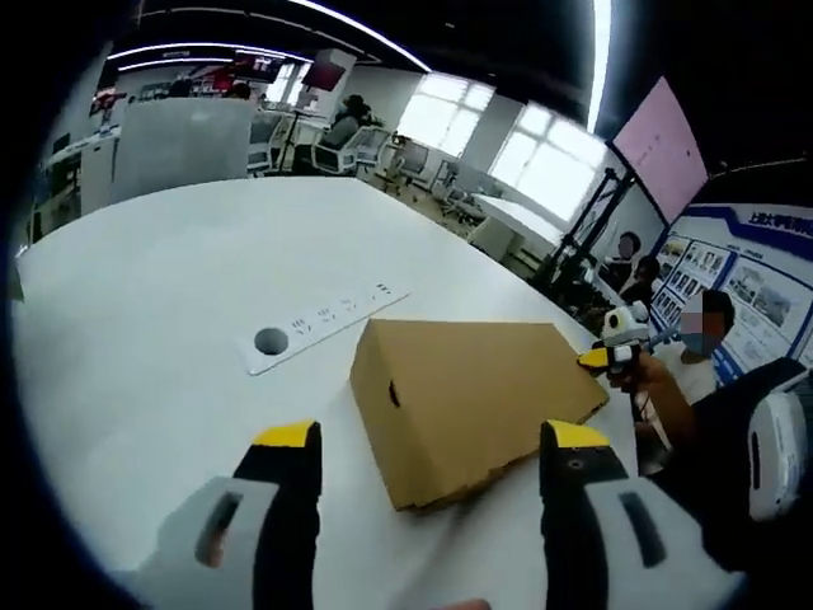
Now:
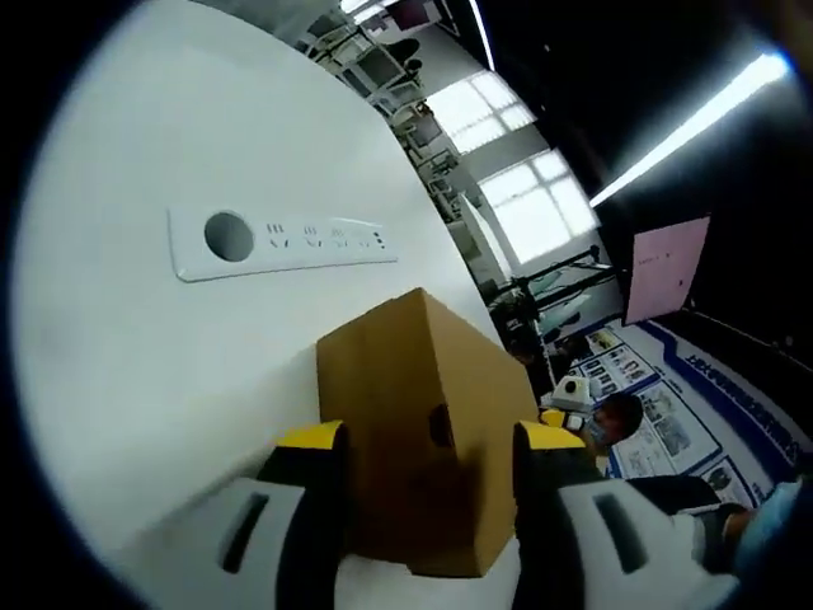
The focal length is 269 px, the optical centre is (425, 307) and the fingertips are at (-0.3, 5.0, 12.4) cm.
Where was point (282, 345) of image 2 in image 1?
[323, 390]
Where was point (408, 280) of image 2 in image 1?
[423, 305]
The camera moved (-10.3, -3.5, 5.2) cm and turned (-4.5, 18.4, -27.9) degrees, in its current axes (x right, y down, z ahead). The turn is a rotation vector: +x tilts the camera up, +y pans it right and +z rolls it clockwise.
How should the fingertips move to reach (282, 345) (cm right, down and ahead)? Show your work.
Same point in image 1: (323, 390)
Lens distortion: noticeable, but triangulation still works here
With the camera's turn undone = (323, 390) rotated by (4.5, -18.4, 27.9) degrees = (181, 292)
Parallax in x = 181 - 282 = -101 px
Pixels from centre = 181 - 425 = -244 px
Depth = (focal length * move right - pixels from centre * move ahead) / parallax = (269 * (-10.3) - (-244) * 5.2) / (-101) = (-2770.7 - (-1268.8)) / (-101) = -1501.9 / (-101) = 14.9 cm
Right of the camera ~ -8.9 cm
Down from the camera ~ 2.3 cm
Offset = (right, down, depth) - fingertips = (-8.9, 2.3, 14.9) - (-0.3, 5.0, 12.4) = (-8.6, -2.7, 2.5) cm
If I closed now, would that point be between the fingertips? no
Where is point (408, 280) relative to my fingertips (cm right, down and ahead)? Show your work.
Same point in image 1: (423, 305)
Lens distortion: small
With the camera's turn undone = (423, 305) rotated by (4.5, -18.4, 27.9) degrees = (343, 261)
Parallax in x = 343 - 408 = -65 px
Pixels from centre = 343 - 425 = -82 px
Depth = (focal length * move right - pixels from centre * move ahead) / parallax = (269 * (-10.3) - (-82) * 5.2) / (-65) = (-2770.7 - (-426.4)) / (-65) = -2344.3 / (-65) = 36.1 cm
Right of the camera = (x - centre x) * depth / focal length = (408 - 425) * 36.1 / 269 = -2.3 cm
Down from the camera = (y - centre y) * depth / focal length = (280 - 307) * 36.1 / 269 = -3.6 cm
Offset = (right, down, depth) - fingertips = (-2.3, -3.6, 36.1) - (-0.3, 5.0, 12.4) = (-2.0, -8.6, 23.7) cm
If I closed now, would that point be between the fingertips? no
